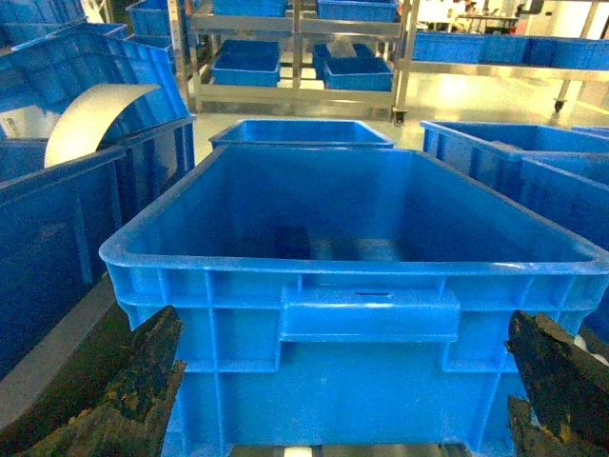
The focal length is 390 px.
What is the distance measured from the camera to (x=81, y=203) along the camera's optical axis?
45.8cm

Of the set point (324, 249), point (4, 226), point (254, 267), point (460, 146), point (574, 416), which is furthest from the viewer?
point (460, 146)

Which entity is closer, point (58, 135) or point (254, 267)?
point (254, 267)

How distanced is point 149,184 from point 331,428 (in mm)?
586

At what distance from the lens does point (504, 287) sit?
0.743 ft

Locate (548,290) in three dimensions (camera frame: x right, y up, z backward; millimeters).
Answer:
(140, -31, -229)

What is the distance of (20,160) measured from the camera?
549 millimetres

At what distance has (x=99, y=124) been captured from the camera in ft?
1.679

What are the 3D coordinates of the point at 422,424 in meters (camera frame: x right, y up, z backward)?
(0.078, -0.133, -0.274)

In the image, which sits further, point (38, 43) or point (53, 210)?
point (38, 43)

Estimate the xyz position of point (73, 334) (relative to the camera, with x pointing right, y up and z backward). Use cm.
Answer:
(-23.5, -9.4, -37.6)

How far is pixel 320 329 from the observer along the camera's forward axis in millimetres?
216

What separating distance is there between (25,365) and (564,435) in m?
0.404

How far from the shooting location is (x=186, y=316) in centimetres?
22.6

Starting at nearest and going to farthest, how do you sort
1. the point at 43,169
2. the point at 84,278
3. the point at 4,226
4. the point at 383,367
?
the point at 383,367 < the point at 4,226 < the point at 43,169 < the point at 84,278

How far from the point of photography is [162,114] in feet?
2.569

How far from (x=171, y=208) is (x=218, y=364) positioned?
0.454ft

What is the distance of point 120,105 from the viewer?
1.728ft

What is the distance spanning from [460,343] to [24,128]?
27.12 inches

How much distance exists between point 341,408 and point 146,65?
2.549 feet

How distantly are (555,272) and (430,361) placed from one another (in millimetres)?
91

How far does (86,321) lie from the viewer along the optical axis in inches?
15.54
